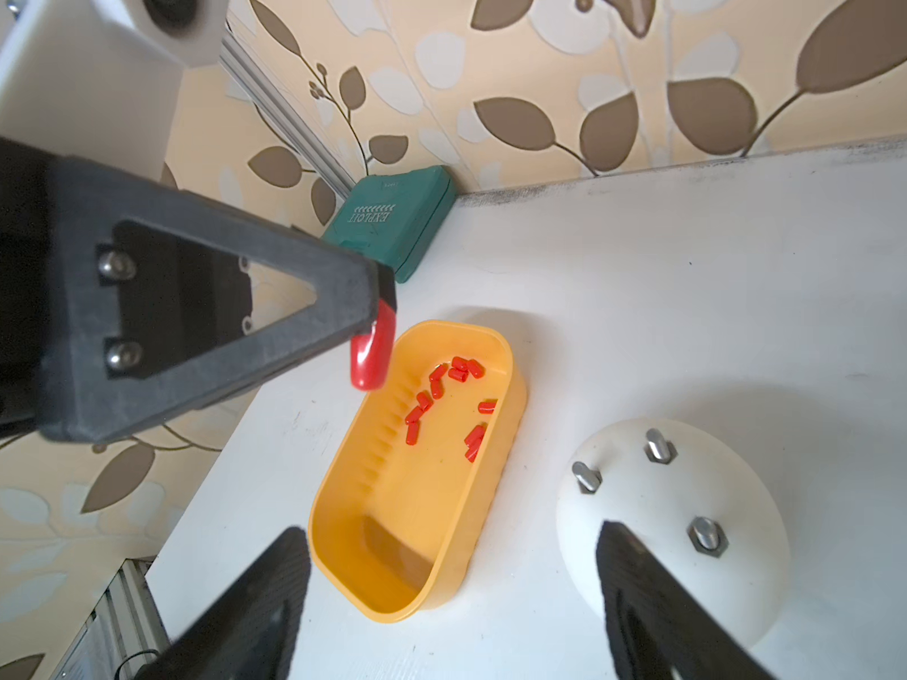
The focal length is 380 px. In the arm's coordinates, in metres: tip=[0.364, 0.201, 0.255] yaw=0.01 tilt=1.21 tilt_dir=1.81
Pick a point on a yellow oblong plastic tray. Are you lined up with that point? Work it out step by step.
Yellow oblong plastic tray: at (402, 501)
Where the gripper would land if lowered straight down: (635, 624)
Gap right in the picture ≈ -0.204 m
Gap up in the picture ≈ 0.105 m
Picture right, in the arm's axes = (cos(yaw), sin(yaw)) = (cos(0.01), sin(0.01)) = (1.000, 0.010)
Picture up, in the arm's axes = (-sin(yaw), cos(yaw)) = (-0.010, 1.000)
Move = gap right × picture right + gap up × picture up = -0.204 × (1.000, 0.010) + 0.105 × (-0.010, 1.000) = (-0.205, 0.103) m
New position = tip + move = (0.364, 0.201) + (-0.205, 0.103) = (0.159, 0.304) m
Length of the move = √((-0.205)² + 0.103²) = 0.229 m
Lined up (within 0.02 m)? 0.229 ≥ 0.02, so no
